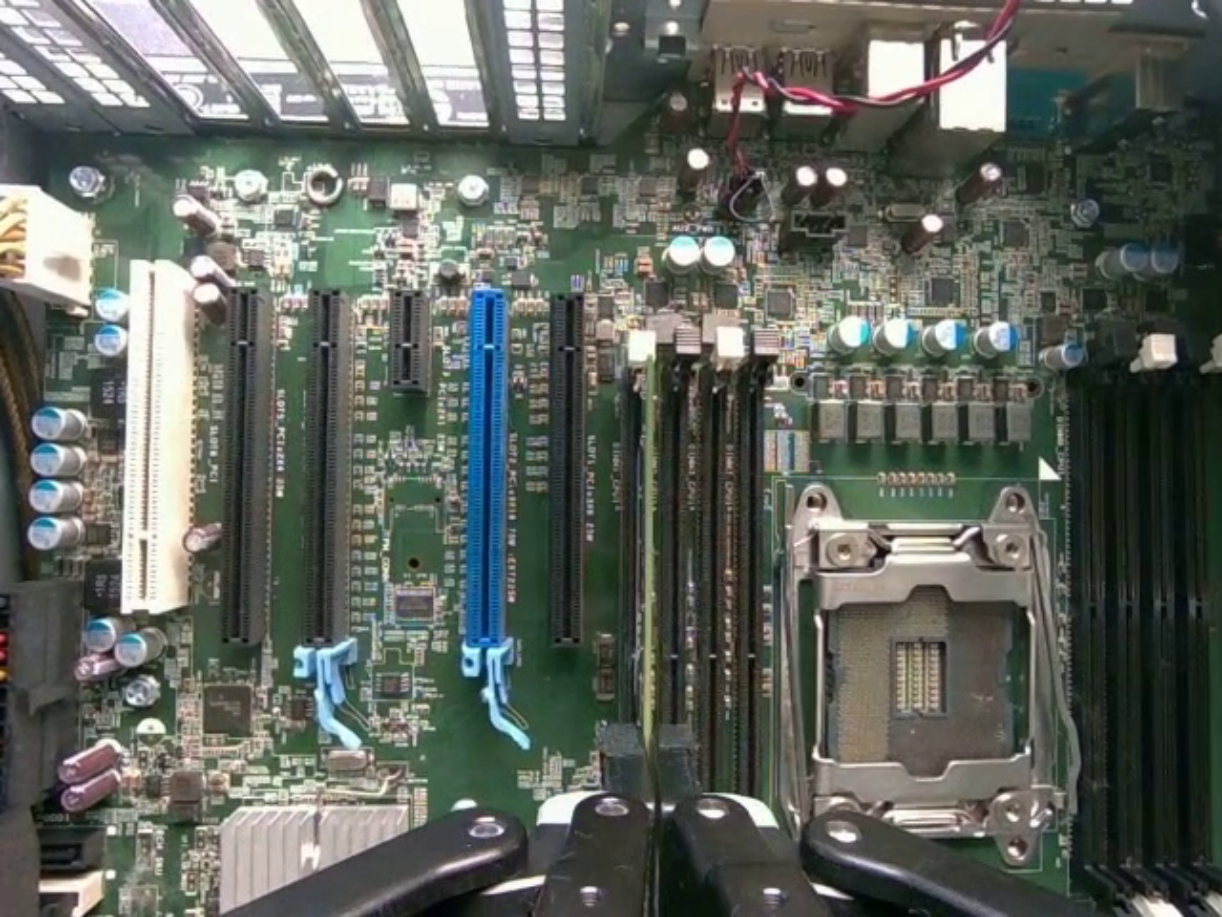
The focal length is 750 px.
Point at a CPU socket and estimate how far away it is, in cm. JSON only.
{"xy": [917, 660], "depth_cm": 20.2}
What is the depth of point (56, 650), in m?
0.18
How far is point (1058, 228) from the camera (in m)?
0.21
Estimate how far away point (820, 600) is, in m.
0.20
